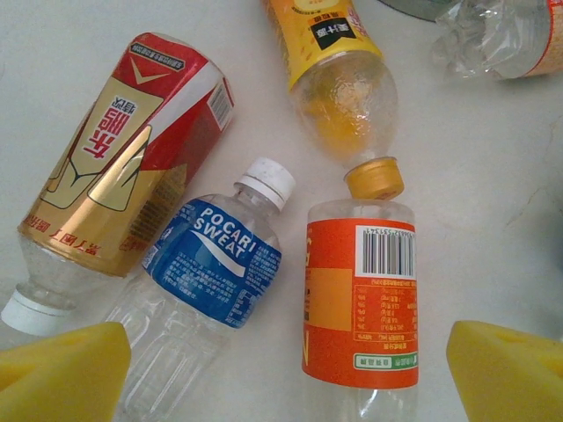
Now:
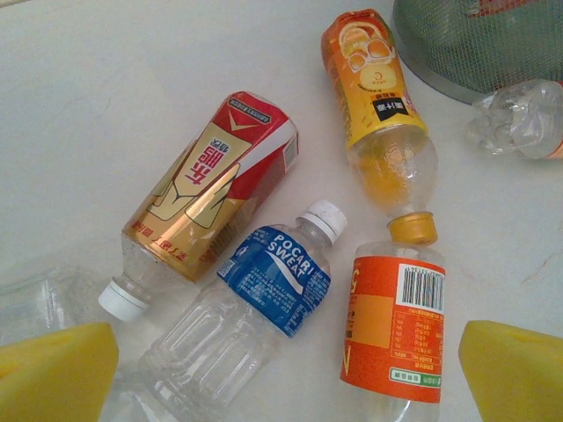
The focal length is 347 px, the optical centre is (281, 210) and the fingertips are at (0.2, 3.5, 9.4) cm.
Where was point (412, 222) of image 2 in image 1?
[371, 172]
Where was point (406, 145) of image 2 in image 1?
[356, 77]
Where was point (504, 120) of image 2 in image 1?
[475, 33]
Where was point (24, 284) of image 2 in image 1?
out of view
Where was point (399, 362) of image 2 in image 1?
[364, 346]
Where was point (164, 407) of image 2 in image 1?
out of view
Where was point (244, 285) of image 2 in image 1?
[169, 276]
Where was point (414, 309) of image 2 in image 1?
[378, 280]
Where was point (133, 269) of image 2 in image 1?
[38, 273]
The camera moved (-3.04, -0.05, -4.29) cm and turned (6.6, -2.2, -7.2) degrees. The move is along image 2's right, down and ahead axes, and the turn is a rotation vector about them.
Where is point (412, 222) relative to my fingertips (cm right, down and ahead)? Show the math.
Same point in image 1: (371, 172)
Lens distortion: small
With the camera's turn undone = (371, 172) rotated by (-6.6, 2.2, 7.2) degrees = (387, 224)
Parallax in x = 387 - 412 = -25 px
Pixels from centre = 387 - 281 = 106 px
Depth = (focal length × move right - pixels from centre × move ahead) / parallax = (347 × (-3.04) - 106 × (-4.29)) / (-25) = (-1054.88 - (-454.74)) / (-25) = -600.14 / (-25) = 24.0 cm
Right of the camera = (x - centre x) × depth / focal length = (412 - 281) × 24.0 / 347 = 9.1 cm
Down from the camera = (y - centre y) × depth / focal length = (222 - 210) × 24.0 / 347 = 0.8 cm
Offset = (right, down, depth) - fingertips = (9.1, 0.8, 24.0) - (0.2, 3.5, 9.4) = (8.9, -2.7, 14.6) cm
Between the fingers? no
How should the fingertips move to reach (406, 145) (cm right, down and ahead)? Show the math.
Same point in image 1: (356, 77)
Lens distortion: small
With the camera's turn undone = (356, 77) rotated by (-6.6, 2.2, 7.2) degrees = (380, 131)
Parallax in x = 380 - 406 = -26 px
Pixels from centre = 380 - 281 = 99 px
Depth = (focal length × move right - pixels from centre × move ahead) / parallax = (347 × (-3.04) - 99 × (-4.29)) / (-26) = (-1054.88 - (-424.71)) / (-26) = -630.17 / (-26) = 24.2 cm
Right of the camera = (x - centre x) × depth / focal length = (406 - 281) × 24.2 / 347 = 8.7 cm
Down from the camera = (y - centre y) × depth / focal length = (145 - 210) × 24.2 / 347 = -4.5 cm
Offset = (right, down, depth) - fingertips = (8.7, -4.5, 24.2) - (0.2, 3.5, 9.4) = (8.5, -8.0, 14.8) cm
Between the fingers? no
